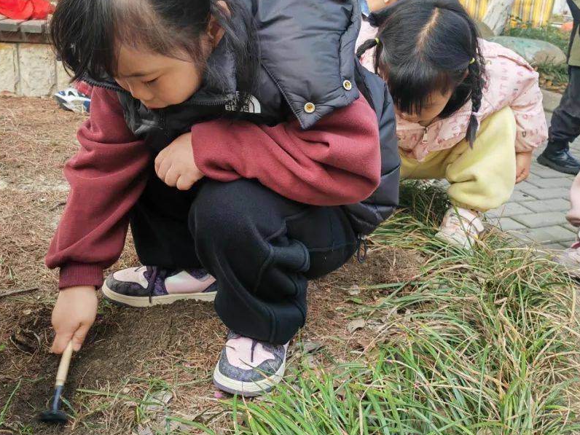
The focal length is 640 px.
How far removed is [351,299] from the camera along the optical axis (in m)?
2.01

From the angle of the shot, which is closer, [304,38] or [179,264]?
[304,38]

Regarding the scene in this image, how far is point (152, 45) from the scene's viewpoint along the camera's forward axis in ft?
3.86

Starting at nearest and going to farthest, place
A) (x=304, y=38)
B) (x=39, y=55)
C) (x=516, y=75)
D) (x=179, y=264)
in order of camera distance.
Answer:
(x=304, y=38) < (x=179, y=264) < (x=516, y=75) < (x=39, y=55)

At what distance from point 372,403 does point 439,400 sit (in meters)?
0.16

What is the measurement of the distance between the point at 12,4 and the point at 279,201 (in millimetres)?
4444

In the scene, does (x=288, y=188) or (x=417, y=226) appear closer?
(x=288, y=188)

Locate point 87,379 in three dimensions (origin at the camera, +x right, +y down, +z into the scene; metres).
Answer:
(-0.49, 0.39, 1.53)

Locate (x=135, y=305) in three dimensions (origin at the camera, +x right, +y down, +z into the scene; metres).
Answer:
(-0.46, 0.26, 1.88)

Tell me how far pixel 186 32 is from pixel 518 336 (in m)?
1.17

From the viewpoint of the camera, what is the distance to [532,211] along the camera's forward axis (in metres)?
3.48

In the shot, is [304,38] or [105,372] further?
[105,372]

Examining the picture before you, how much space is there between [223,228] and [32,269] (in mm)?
918

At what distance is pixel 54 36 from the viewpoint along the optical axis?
1.19 m

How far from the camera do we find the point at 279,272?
4.88 ft

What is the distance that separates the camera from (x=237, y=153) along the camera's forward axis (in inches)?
56.3

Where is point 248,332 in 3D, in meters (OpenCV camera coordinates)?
(-0.10, 0.28, 1.54)

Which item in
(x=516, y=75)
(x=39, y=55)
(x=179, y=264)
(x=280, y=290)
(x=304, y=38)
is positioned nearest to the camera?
(x=304, y=38)

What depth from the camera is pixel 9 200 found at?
2.52 meters

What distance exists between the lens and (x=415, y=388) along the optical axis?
4.94 ft

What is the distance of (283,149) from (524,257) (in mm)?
1145

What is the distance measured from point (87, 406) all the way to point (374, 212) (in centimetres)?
87

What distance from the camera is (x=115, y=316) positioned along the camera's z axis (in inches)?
71.7
